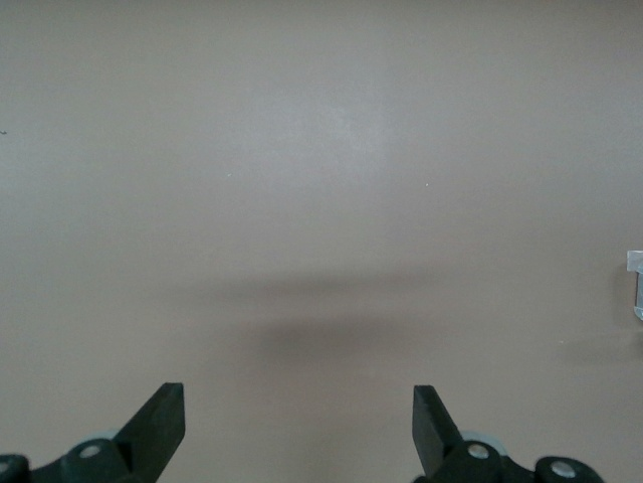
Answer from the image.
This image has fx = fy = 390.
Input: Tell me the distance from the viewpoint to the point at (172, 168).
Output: around 54.1 centimeters
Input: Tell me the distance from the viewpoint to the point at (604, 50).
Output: around 52.2 centimeters
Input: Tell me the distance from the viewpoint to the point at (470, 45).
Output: around 52.1 centimeters
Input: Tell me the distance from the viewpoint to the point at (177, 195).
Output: around 54.5 centimeters
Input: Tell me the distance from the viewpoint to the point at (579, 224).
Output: around 54.9 centimeters
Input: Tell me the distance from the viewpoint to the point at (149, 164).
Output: around 54.0 centimeters
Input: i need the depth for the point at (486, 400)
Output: around 57.9 centimeters
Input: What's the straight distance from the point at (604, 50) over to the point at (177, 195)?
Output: around 61.6 centimeters
